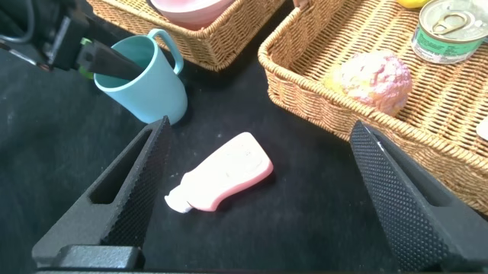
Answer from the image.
From one end to the other, the pink squeeze bottle @ (236,167) is roughly 0.111 meters.
